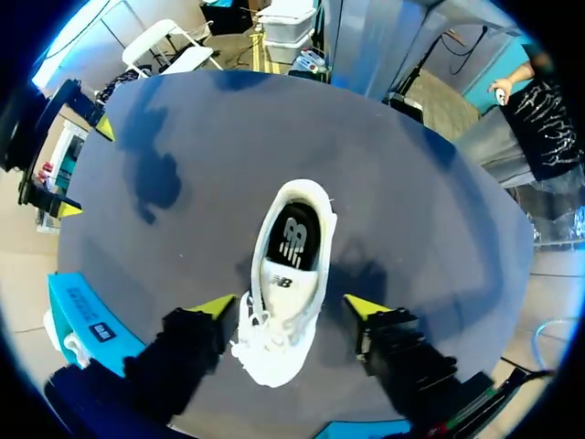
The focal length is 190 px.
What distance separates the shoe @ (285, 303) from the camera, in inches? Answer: That's 7.1 inches.
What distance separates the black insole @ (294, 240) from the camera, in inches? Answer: That's 9.3 inches.
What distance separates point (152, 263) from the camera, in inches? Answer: That's 11.2 inches.
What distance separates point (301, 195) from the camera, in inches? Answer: That's 6.8 inches.
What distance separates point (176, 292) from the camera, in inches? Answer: That's 10.9 inches.
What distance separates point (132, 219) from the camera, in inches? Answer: That's 11.7 inches.
